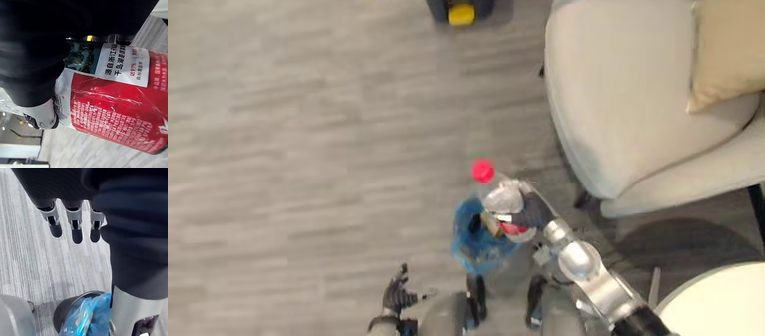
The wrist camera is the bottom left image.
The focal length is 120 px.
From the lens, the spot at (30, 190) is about 9 cm away.
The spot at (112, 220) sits 6 cm from the camera.
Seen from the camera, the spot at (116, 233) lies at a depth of 6 cm.
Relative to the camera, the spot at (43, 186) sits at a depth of 8 cm.
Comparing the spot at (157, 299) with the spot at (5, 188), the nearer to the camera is the spot at (157, 299).
